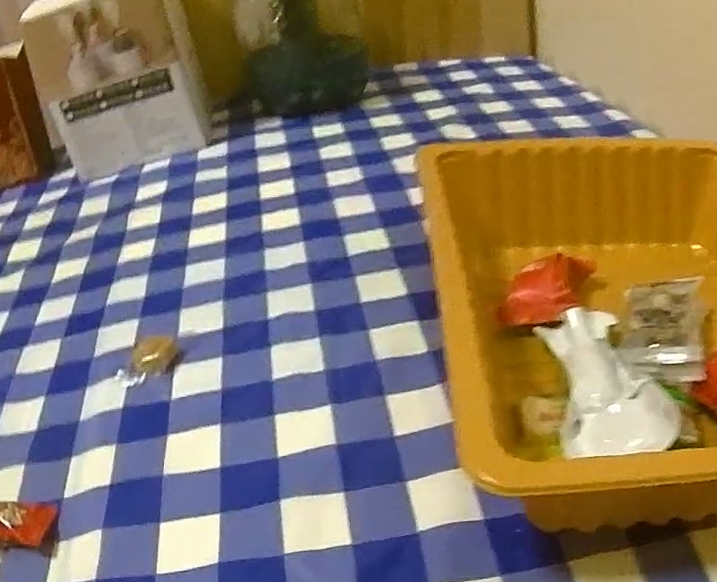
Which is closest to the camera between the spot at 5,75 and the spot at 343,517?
The spot at 343,517.

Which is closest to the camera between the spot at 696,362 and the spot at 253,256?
The spot at 696,362.

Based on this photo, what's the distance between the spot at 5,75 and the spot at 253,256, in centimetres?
~36.3 centimetres.

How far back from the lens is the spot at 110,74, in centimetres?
~59.6 centimetres.

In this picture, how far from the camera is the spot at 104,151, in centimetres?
~63.5 centimetres.

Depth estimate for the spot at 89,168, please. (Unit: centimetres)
~64.0 centimetres.

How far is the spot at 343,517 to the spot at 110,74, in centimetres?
~49.2 centimetres.

